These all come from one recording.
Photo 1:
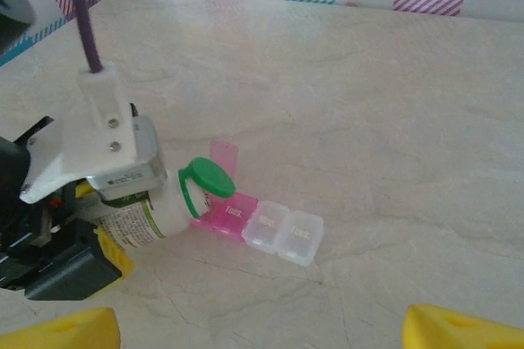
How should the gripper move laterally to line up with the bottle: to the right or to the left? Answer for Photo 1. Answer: left
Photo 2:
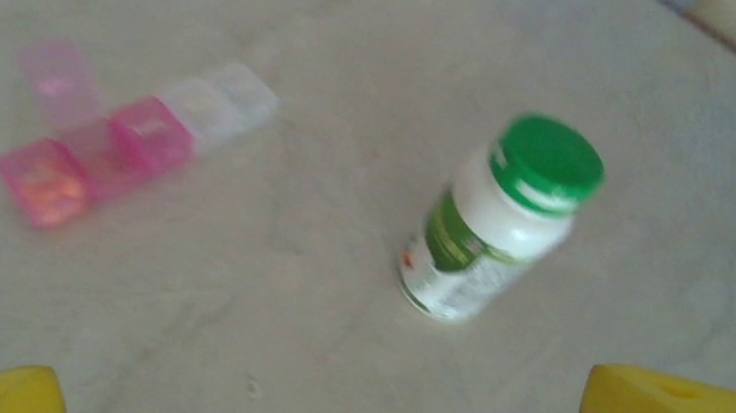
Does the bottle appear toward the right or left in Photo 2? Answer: right
